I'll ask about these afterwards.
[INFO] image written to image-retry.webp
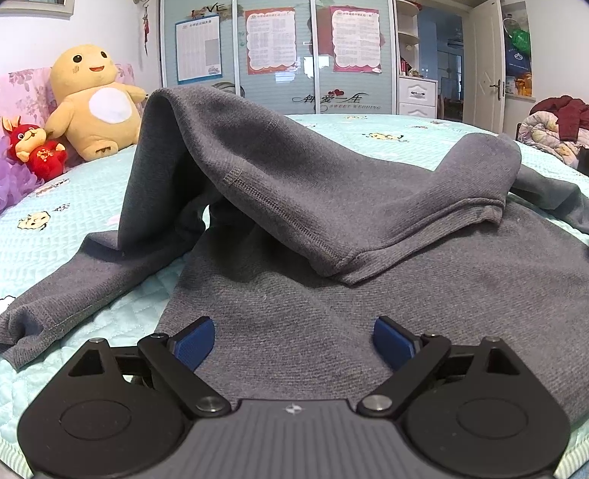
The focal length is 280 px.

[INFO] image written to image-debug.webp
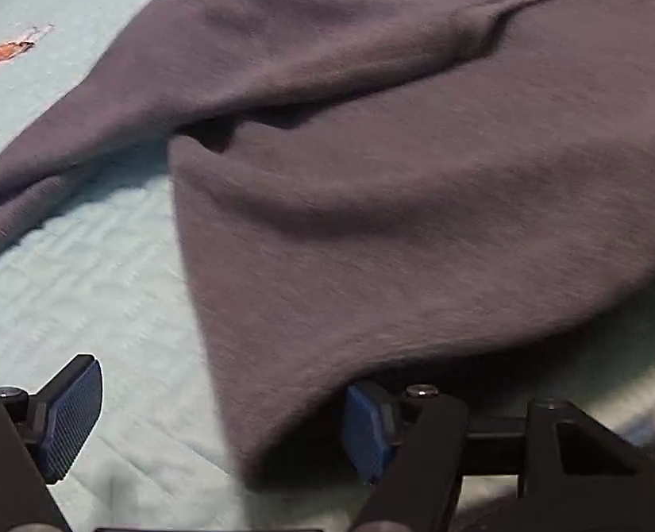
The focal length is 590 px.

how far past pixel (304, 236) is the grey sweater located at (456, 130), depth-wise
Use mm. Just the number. 44
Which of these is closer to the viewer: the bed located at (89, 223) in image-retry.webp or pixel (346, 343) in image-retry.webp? pixel (346, 343) in image-retry.webp
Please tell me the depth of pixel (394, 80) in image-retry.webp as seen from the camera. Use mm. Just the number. 2056
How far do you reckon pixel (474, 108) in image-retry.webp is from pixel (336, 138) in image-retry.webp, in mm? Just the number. 2821
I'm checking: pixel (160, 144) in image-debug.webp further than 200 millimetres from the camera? Yes.
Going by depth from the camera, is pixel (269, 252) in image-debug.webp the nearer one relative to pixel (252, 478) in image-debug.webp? No.
